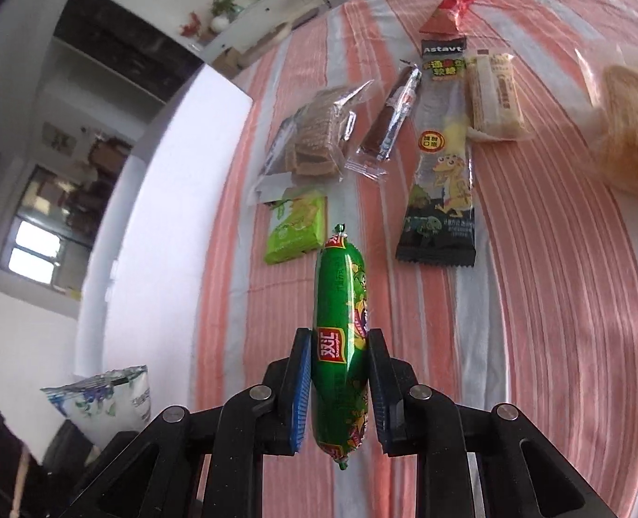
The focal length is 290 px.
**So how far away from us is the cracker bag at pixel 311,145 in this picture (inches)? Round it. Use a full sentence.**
The cracker bag at pixel 311,145 is at a depth of 9 inches.

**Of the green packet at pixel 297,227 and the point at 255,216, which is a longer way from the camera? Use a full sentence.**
Comparing how far the green packet at pixel 297,227 and the point at 255,216 are from the camera, the farther is the point at 255,216.

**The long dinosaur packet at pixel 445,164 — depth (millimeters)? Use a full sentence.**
The z-distance from the camera to the long dinosaur packet at pixel 445,164 is 158 millimeters.

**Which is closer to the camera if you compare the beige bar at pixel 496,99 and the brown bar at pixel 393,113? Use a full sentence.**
Looking at the beige bar at pixel 496,99 and the brown bar at pixel 393,113, the camera sits closer to the beige bar.

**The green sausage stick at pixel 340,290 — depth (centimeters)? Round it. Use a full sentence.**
In this image, the depth of the green sausage stick at pixel 340,290 is roughly 11 centimeters.

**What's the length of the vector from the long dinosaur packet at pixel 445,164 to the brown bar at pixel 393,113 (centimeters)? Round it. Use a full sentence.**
The real-world distance between the long dinosaur packet at pixel 445,164 and the brown bar at pixel 393,113 is approximately 6 centimeters.

